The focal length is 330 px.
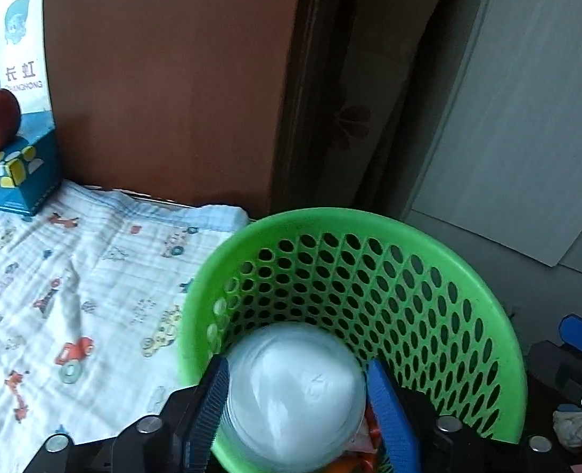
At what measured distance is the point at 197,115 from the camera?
295 mm

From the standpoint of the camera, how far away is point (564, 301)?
60.0 cm

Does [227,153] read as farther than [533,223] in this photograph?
No

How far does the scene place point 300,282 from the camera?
0.34 metres

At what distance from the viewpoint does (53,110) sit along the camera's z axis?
1.017 feet

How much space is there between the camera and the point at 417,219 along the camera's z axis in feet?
1.88

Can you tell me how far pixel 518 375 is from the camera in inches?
7.68

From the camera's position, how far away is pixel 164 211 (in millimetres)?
349

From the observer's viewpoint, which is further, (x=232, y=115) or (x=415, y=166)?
(x=415, y=166)

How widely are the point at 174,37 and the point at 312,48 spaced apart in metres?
0.12

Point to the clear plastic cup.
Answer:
(294,397)

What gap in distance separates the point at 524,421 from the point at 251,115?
337 mm

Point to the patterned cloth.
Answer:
(4,312)

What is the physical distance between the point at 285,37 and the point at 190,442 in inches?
10.72

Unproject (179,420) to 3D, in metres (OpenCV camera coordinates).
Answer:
(-0.031, 0.049, 0.075)

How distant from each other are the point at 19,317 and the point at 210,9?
12.92 inches

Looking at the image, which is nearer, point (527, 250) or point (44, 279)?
point (44, 279)

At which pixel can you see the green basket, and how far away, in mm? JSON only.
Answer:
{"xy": [467, 301], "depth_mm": 274}

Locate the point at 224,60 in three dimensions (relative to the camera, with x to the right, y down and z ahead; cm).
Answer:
(-5.7, -15.6, 25.5)

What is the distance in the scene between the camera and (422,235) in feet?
1.00
